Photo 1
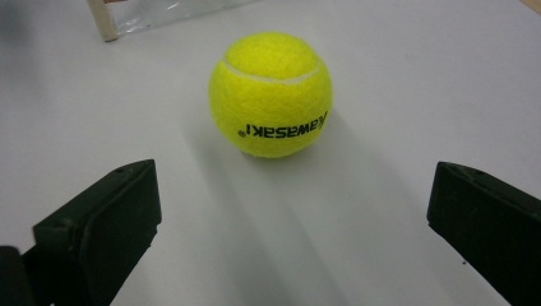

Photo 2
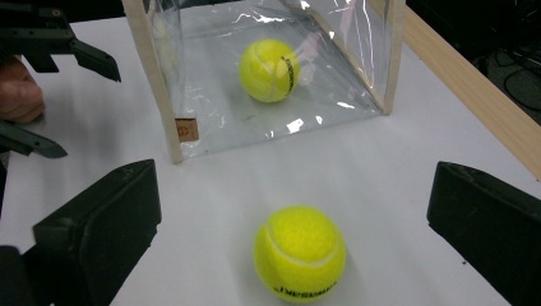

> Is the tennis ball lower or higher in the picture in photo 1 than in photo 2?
Higher
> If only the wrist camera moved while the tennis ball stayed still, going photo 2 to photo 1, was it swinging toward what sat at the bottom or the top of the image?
The bottom
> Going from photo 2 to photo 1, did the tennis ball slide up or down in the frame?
Up
